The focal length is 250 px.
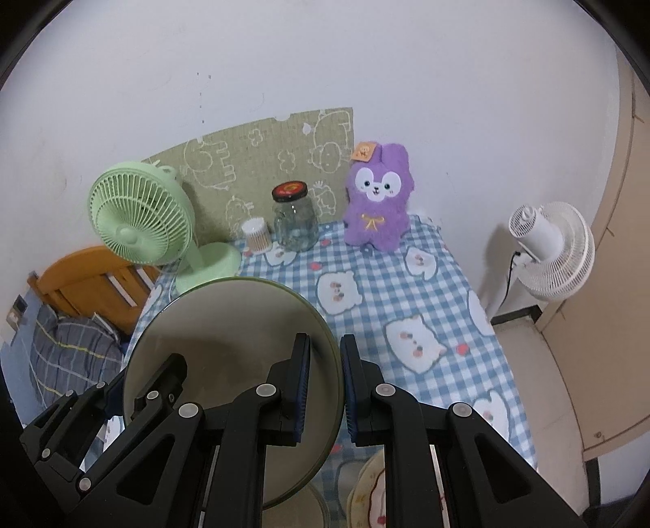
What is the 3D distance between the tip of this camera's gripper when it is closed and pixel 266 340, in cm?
3.6

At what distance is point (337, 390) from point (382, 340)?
11.54 inches

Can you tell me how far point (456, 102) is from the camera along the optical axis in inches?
15.23

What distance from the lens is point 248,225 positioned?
20.37 inches

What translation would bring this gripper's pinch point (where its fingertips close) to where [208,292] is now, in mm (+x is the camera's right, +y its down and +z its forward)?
(-69, -28, 8)

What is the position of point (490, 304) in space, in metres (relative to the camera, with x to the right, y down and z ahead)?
(0.536, 0.083, 0.672)

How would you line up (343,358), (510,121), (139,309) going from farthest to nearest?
(139,309), (510,121), (343,358)

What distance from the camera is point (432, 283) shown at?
0.43 m

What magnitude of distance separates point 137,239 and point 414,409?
0.42 m

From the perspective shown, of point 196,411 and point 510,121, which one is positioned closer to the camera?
point 196,411

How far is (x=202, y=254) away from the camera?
54.9 centimetres

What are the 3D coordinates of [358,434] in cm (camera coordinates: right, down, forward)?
(1.1, 4.7, 6.5)

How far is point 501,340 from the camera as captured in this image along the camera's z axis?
1.02 m

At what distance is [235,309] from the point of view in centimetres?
14.0

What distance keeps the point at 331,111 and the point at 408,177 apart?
20.2 cm

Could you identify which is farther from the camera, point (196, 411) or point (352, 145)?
point (352, 145)

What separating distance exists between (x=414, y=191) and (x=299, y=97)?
13.37 inches

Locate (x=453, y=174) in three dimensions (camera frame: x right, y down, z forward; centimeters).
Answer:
(31.9, -25.6, 51.4)

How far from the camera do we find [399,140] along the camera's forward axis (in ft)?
1.51

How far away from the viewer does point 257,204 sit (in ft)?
1.79

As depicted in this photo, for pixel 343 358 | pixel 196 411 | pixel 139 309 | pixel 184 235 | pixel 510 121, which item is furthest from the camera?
pixel 139 309

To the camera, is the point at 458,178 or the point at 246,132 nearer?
the point at 246,132

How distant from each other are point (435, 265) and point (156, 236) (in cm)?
49.1

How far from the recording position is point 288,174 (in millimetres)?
502

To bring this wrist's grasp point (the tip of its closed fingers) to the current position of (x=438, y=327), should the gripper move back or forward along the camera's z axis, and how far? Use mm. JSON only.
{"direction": "forward", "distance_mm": 240}

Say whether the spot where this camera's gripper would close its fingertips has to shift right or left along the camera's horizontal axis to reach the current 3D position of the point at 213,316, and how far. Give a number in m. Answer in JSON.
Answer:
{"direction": "left", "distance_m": 0.068}

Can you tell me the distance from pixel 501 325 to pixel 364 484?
1262 millimetres
